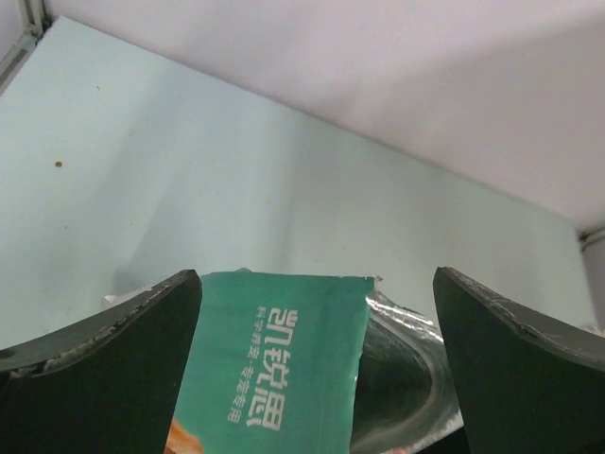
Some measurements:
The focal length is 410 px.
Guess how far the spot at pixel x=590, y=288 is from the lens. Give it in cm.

91cm.

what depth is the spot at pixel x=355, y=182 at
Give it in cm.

73cm.

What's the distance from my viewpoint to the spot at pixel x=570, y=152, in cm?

75cm.

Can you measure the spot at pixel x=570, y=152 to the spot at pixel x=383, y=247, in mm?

415mm.

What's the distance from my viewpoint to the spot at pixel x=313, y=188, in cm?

69cm.

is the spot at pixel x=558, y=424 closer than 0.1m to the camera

Yes.

